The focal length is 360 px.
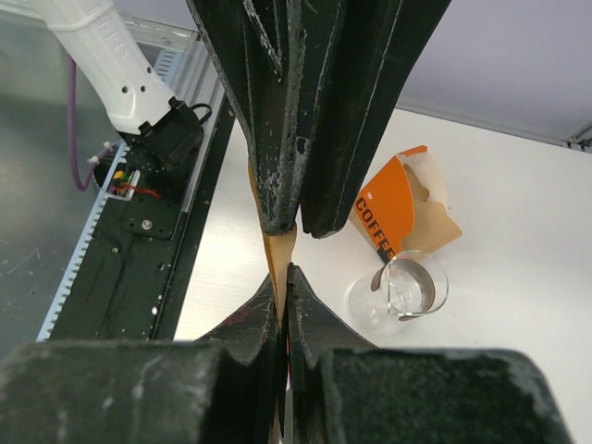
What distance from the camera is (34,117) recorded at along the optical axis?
0.550m

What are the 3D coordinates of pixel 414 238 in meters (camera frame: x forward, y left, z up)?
(0.499, -0.164, -0.018)

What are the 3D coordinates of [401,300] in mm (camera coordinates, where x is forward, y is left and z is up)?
(420, -123, -87)

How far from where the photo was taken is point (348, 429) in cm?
2.9

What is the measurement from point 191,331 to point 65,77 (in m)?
0.468

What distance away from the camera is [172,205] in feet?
1.715

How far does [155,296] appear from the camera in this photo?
0.475 meters

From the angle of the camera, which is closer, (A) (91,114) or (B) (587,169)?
(A) (91,114)

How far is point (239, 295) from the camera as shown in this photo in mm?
494

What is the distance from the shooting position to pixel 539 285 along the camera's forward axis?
1.868ft

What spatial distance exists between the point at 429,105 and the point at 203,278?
56.6cm

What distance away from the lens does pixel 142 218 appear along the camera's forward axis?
0.507 meters

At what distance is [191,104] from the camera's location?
0.608 m

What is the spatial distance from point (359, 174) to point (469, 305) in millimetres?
532

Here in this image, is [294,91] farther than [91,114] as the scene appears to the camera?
No

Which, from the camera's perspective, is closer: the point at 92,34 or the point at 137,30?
the point at 92,34

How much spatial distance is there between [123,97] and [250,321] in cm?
36.9

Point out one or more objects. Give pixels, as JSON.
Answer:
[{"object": "small clear glass cup", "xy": [400, 291]}]
